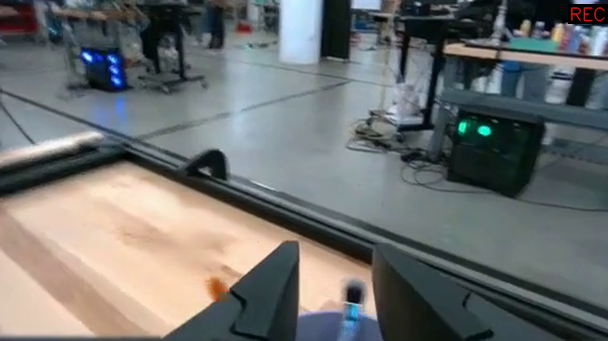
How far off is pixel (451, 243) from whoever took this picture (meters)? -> ~2.08 m.
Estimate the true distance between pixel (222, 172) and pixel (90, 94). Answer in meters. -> ~4.61 m.
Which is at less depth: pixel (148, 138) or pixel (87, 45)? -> Pixel (148, 138).
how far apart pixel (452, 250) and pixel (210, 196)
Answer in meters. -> ~1.76 m.
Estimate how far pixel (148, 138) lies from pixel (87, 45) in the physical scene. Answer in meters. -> ~2.19 m.
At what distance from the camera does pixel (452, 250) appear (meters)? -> ~2.03 m.
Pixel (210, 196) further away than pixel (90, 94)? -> No.
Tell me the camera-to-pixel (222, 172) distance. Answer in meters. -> ~0.61 m.
